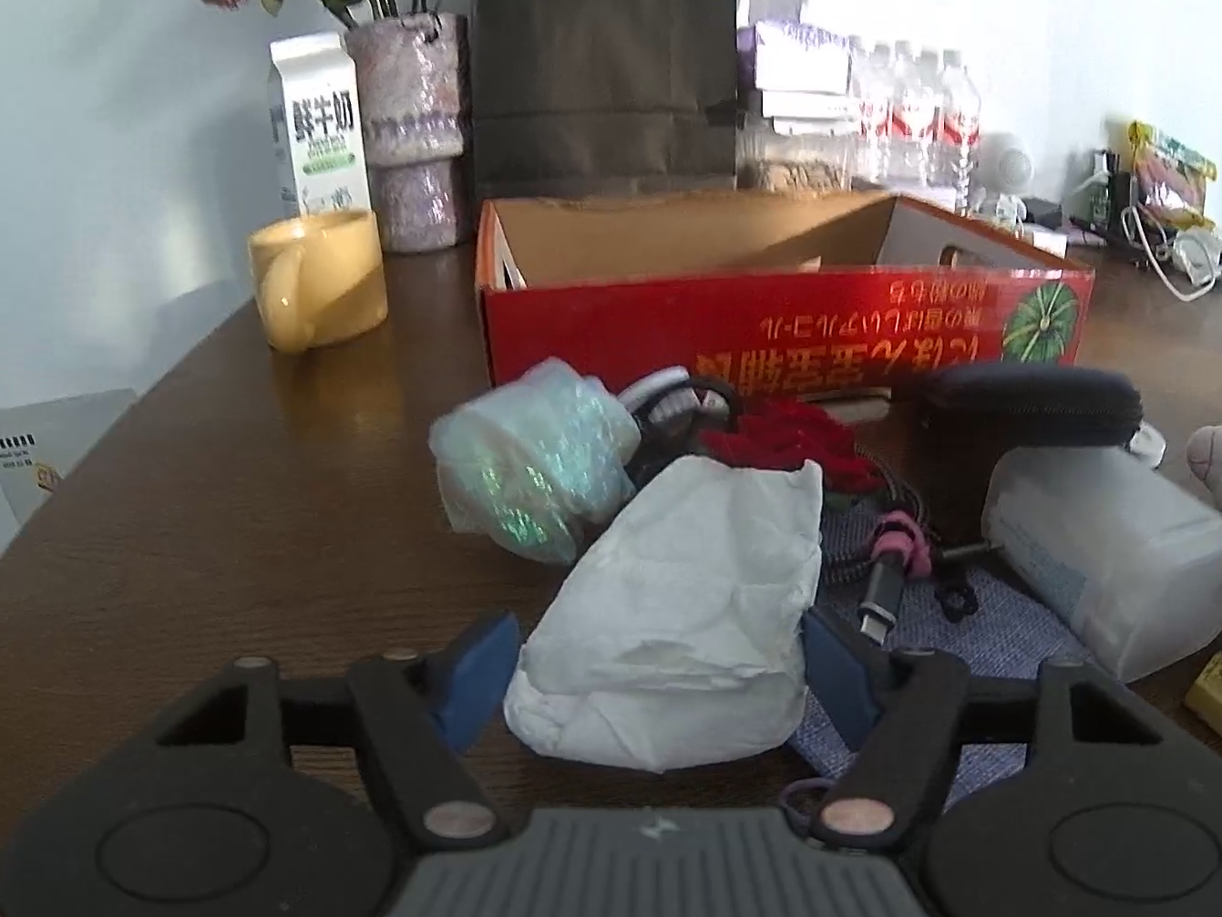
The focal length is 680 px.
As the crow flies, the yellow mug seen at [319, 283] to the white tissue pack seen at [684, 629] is 36 centimetres.
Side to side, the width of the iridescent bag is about 7 centimetres.
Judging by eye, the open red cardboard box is 29 centimetres from the camera.
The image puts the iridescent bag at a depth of 20 centimetres.
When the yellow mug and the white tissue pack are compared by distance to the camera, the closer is the white tissue pack.
